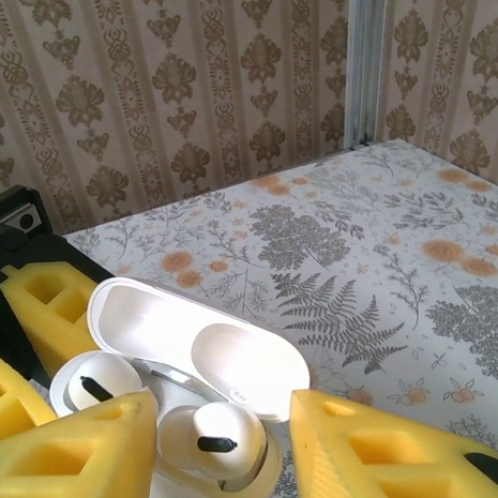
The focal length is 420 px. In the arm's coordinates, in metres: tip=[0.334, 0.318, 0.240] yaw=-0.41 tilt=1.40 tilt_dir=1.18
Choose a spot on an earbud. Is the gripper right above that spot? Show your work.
Earbud: at (204, 436)
Where the gripper would land: (222, 410)
Offset right in the image ≈ -0.003 m
Offset up in the image ≈ -0.008 m
Image right, in the arm's axes = (cos(yaw), sin(yaw)) = (cos(-0.41), sin(-0.41)) = (0.917, -0.399)
Image up, in the arm's axes = (-sin(yaw), cos(yaw)) = (0.399, 0.917)
Move = offset right · image right + offset up · image up = -0.003 · (0.917, -0.399) + (-0.008) · (0.399, 0.917) = (-0.006, -0.006) m
Goal = tip + move = (0.334, 0.318) + (-0.006, -0.006) = (0.328, 0.312) m
Length of the move = √((-0.006)² + (-0.006)²) = 0.008 m
Lined up (within 0.02 m)? 0.008 < 0.02, so yes
